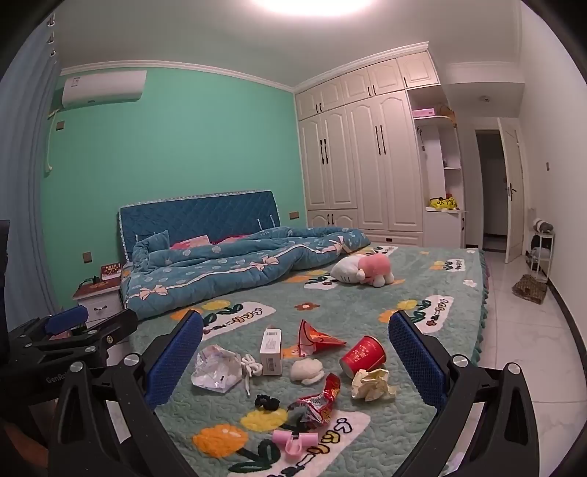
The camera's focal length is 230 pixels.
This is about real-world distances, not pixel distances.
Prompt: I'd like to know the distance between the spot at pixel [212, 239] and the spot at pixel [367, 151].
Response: 1.95 m

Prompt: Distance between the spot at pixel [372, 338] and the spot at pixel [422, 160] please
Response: 2.30 m

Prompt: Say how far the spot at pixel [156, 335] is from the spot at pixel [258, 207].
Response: 2.09 m

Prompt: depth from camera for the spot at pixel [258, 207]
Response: 2.56 m

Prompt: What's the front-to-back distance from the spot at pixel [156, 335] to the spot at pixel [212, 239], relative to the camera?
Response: 1.56 m

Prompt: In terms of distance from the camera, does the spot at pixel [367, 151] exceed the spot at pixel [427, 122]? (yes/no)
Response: yes

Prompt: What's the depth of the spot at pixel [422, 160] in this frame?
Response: 2.00 m

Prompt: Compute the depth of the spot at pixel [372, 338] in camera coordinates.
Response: 0.43 m

